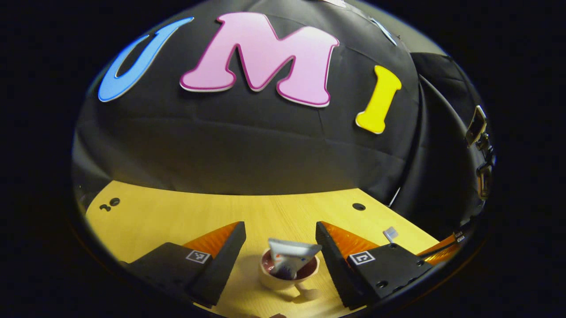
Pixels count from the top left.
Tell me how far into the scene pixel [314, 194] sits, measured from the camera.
0.506 meters
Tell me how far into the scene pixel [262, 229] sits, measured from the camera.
0.312 meters
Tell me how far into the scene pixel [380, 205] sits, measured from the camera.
0.456 meters
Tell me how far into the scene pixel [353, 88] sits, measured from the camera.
0.336 meters
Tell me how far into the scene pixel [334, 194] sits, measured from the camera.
0.503 meters
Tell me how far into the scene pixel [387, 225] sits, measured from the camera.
0.324 meters
